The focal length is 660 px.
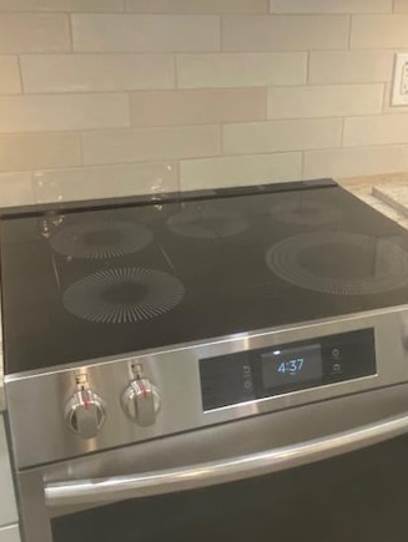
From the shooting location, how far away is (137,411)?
34.3 inches

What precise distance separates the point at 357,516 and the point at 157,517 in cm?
35

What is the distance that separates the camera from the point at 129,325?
96 cm

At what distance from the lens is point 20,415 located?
33.7 inches

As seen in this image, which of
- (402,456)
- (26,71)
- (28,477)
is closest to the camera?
(28,477)

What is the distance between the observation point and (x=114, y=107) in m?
1.38

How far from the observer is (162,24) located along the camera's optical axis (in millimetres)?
1335

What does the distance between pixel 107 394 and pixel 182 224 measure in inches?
21.1

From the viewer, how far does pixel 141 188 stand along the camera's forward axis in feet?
4.80

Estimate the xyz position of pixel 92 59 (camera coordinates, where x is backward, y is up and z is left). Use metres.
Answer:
(-1.33, 0.42, 0.22)

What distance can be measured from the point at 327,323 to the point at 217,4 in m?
0.76

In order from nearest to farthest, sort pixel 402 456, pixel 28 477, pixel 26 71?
pixel 28 477 < pixel 402 456 < pixel 26 71

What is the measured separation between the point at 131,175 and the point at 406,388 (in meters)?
0.75

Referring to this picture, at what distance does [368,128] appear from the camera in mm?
1545

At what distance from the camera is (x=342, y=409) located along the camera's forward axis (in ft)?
3.24

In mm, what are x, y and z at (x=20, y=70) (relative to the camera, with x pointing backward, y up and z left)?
(-1305, 389, 351)

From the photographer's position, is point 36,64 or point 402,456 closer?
point 402,456

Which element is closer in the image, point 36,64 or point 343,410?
point 343,410

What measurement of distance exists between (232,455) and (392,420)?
10.0 inches

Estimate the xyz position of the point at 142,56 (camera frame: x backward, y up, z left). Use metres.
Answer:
(-1.35, 0.44, 0.12)

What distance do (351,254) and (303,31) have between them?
1.80ft

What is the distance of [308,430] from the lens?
0.98 meters

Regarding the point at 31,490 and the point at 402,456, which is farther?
the point at 402,456
